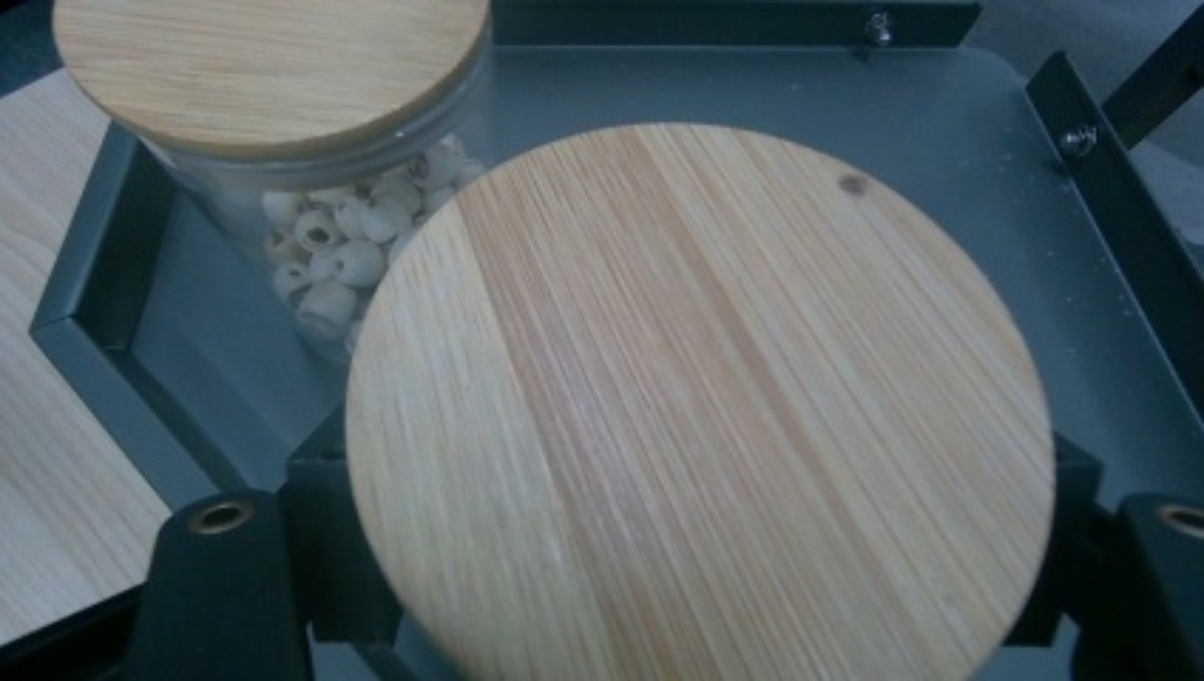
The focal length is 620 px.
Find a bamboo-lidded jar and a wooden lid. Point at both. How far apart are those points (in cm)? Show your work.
Bamboo-lidded jar: pixel (302, 106), depth ≈ 8.7 cm
Wooden lid: pixel (699, 446), depth ≈ 6.3 cm
Difference in the image plane ≈ 6.8 cm
Depth difference = 8.7 − 6.3 = 2.4 cm
Distance = √(difference in the image plane² + depth difference²) = √(6.8² + 2.4²) = 7.2 cm
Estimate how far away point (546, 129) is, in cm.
20.1
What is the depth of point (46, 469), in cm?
25.4
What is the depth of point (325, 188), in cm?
9.4
